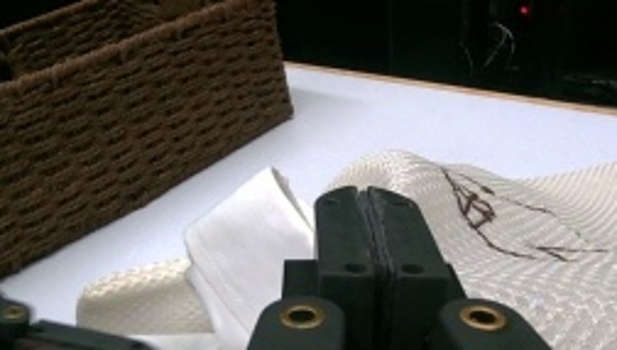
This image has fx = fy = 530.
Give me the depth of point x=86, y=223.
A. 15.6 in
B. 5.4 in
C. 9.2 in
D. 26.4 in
A
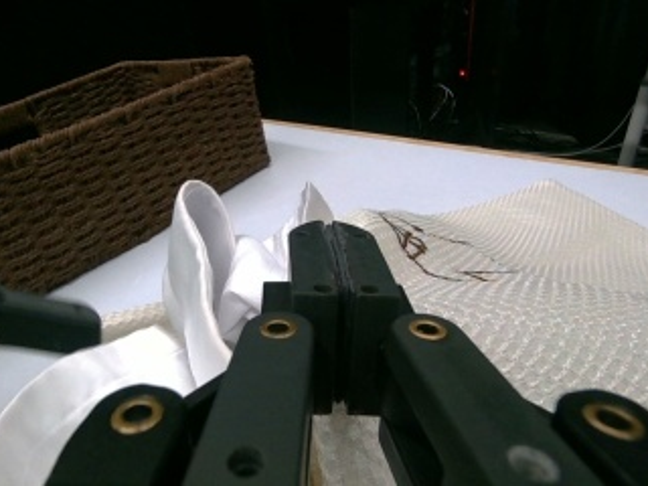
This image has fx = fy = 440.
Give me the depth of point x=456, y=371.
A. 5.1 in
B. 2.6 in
B
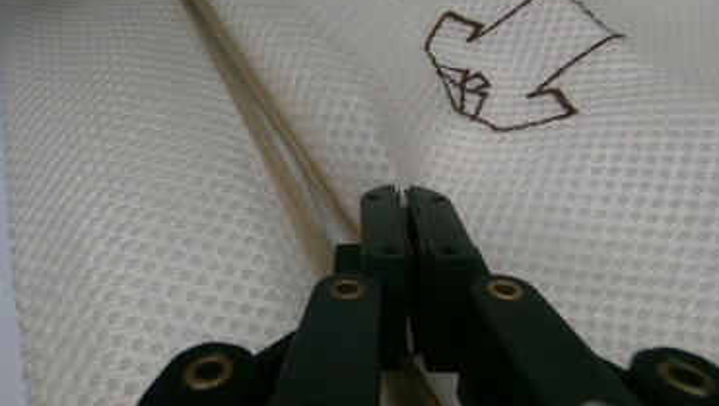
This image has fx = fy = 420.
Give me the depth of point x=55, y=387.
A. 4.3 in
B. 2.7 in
A
